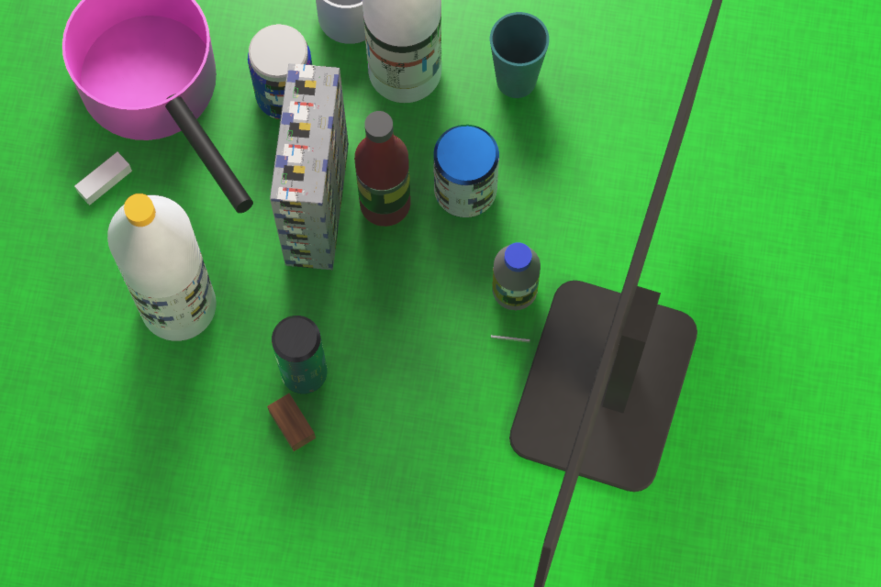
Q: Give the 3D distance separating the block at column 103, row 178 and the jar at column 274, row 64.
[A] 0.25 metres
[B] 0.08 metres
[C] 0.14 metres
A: A
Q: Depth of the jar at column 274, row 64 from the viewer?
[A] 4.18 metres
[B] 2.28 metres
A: B
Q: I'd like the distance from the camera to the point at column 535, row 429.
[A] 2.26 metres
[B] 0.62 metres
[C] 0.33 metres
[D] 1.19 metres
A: A
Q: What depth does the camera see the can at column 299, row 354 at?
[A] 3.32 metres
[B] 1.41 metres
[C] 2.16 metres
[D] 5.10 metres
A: C
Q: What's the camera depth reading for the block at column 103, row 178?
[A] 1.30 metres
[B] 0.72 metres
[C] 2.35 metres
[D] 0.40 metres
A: C
